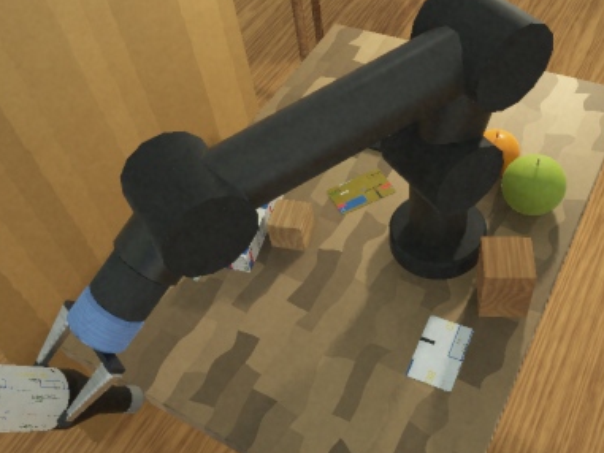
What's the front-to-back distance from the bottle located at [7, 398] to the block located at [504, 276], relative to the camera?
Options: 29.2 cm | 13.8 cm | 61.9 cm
13.8 cm
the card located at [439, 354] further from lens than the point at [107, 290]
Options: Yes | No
Yes
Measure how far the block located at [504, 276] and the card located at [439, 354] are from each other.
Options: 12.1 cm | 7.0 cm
12.1 cm
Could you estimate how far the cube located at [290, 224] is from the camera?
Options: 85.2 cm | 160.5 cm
85.2 cm
